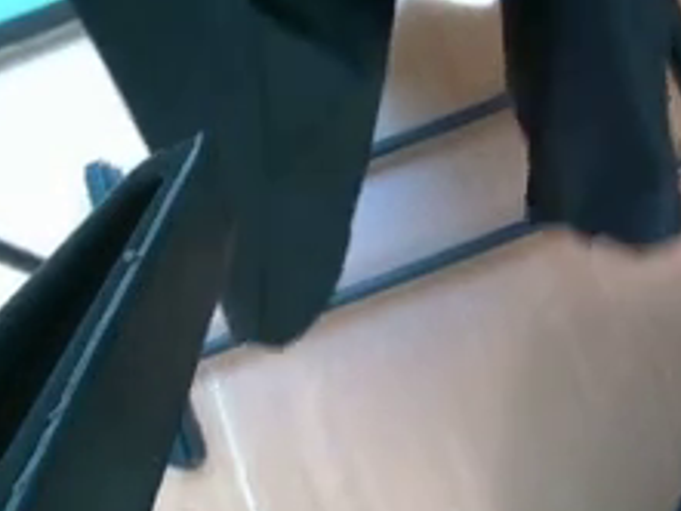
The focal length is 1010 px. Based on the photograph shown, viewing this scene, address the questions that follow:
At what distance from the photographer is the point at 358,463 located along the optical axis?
1248 mm

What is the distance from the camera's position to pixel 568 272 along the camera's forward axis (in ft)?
4.03

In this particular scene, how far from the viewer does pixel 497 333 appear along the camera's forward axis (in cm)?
123.6

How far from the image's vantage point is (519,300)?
1.24 m

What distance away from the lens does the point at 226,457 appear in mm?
1291

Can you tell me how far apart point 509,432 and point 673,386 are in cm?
20.5

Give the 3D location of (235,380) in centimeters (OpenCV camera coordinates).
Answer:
(-12.4, 15.4, 131.0)

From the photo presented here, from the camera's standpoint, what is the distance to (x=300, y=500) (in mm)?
1256

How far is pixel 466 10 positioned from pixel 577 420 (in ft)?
1.86

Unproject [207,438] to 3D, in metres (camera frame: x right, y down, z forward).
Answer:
(-0.156, 0.224, 1.301)

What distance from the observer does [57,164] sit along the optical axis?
143.7 cm

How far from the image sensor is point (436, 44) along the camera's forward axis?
52.85 inches

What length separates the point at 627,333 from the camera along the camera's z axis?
46.94 inches

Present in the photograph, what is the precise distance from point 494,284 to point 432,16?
0.38m

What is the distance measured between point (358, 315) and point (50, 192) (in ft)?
1.50

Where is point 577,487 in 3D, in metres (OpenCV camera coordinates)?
(0.282, 0.277, 1.175)
